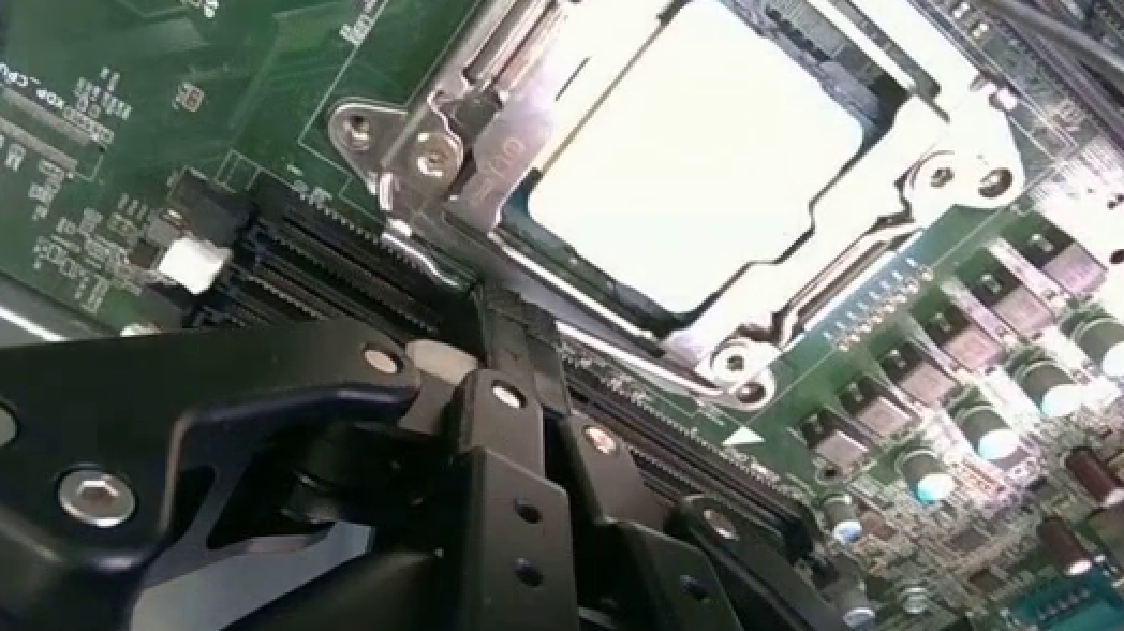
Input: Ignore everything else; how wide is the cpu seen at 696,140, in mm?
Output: 44 mm wide.
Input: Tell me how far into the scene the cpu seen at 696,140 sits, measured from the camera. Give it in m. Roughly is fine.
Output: Roughly 0.14 m from the viewpoint.
